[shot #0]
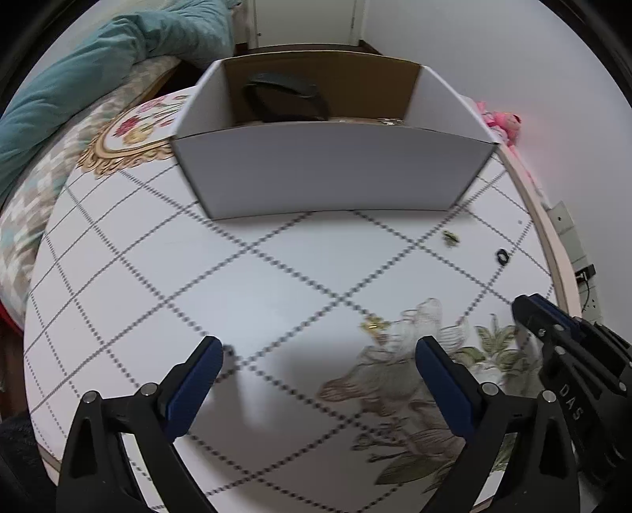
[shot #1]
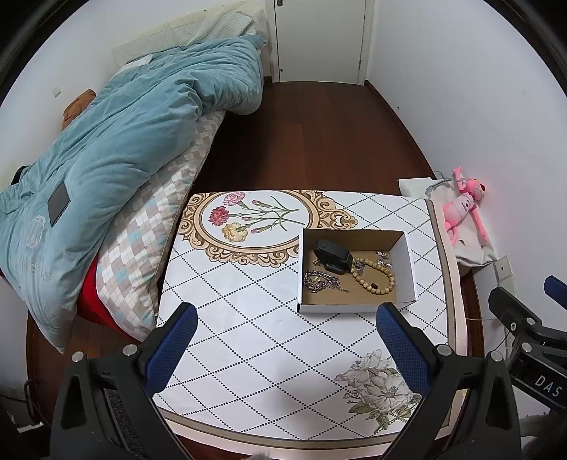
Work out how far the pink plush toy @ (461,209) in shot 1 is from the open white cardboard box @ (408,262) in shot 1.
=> 615mm.
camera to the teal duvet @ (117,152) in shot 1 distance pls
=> 339mm.
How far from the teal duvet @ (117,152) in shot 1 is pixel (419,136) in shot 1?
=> 1471mm.
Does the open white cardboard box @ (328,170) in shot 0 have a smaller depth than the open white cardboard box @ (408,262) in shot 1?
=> Yes.
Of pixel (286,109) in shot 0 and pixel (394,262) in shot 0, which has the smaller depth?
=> Pixel (394,262) in shot 0.
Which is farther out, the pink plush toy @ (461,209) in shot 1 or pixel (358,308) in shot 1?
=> The pink plush toy @ (461,209) in shot 1.
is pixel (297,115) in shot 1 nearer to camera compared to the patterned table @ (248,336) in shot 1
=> No.
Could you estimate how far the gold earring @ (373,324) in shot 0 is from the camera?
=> 129mm.
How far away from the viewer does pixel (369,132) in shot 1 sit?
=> 1267mm.
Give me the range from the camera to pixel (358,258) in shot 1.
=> 371mm.
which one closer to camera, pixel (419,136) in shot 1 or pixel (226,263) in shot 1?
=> Pixel (226,263) in shot 1.
